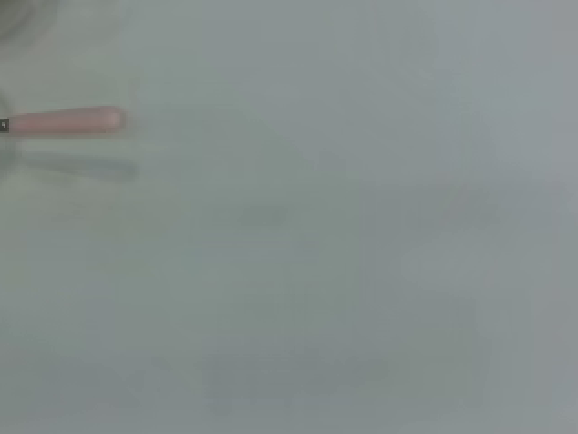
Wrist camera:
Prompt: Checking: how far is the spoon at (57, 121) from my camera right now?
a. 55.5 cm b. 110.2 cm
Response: a.

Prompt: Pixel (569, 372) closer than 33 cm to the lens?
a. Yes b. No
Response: b.

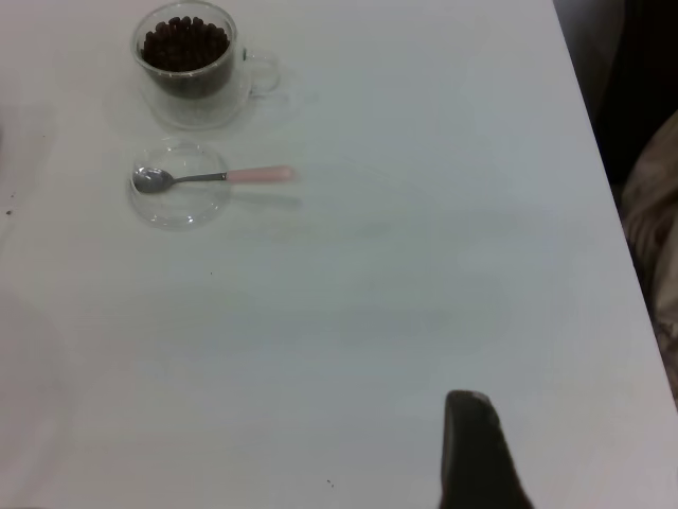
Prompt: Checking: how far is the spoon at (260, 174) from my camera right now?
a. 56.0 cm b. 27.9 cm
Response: a.

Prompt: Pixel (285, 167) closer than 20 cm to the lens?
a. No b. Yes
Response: a.

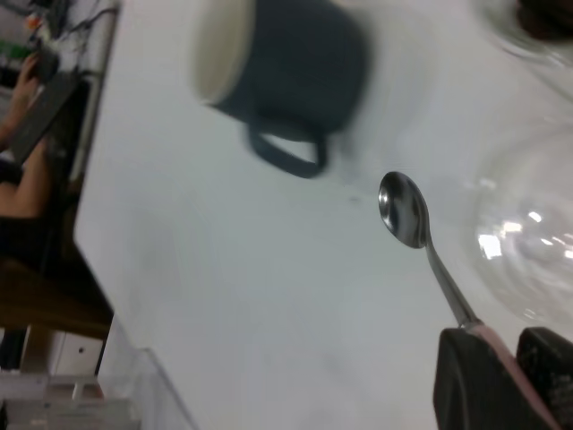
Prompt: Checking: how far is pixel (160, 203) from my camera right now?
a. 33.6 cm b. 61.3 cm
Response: b.

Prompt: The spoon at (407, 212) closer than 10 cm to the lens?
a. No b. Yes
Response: a.

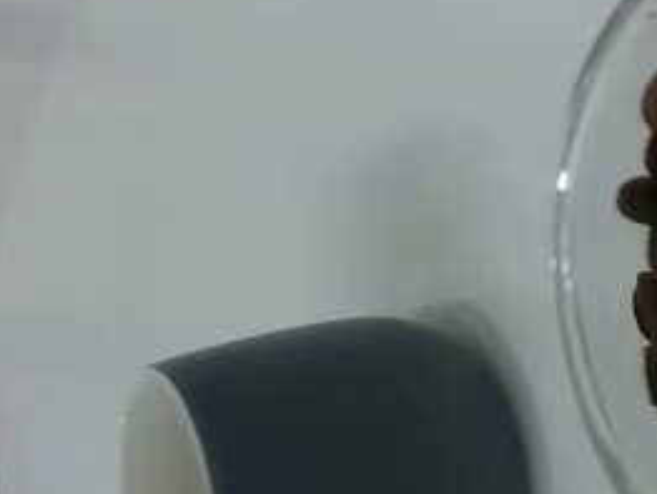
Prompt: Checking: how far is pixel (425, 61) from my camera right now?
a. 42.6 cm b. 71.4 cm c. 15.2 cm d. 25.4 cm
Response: a.

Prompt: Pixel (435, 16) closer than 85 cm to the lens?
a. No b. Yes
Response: b.

